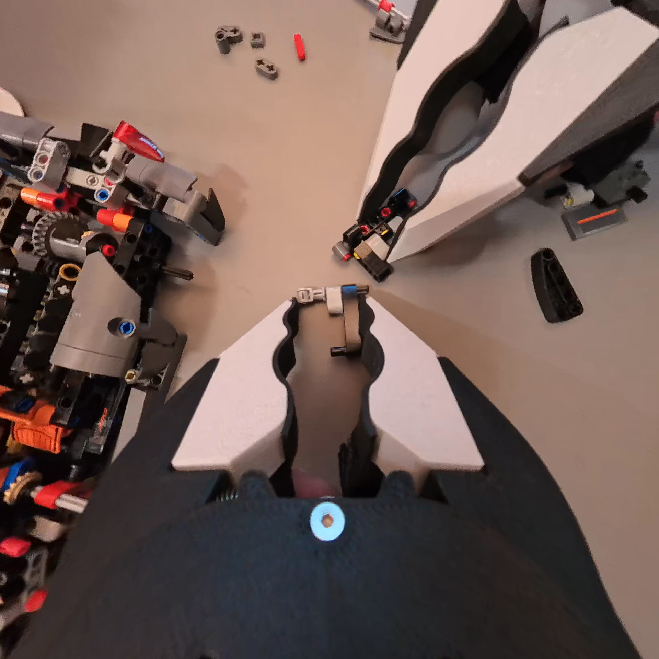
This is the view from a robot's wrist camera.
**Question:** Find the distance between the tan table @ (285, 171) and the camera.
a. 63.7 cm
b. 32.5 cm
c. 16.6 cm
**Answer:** c. 16.6 cm

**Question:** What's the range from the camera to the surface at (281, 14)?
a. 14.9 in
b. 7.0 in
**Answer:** b. 7.0 in

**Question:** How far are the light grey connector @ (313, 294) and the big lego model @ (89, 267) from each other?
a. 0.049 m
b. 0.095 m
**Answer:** b. 0.095 m

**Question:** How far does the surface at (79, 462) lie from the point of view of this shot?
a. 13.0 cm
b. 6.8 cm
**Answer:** a. 13.0 cm

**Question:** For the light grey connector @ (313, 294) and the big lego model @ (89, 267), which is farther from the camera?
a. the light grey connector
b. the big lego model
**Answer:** a. the light grey connector

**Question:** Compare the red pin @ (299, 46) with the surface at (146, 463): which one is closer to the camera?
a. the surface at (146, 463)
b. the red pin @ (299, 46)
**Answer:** a. the surface at (146, 463)

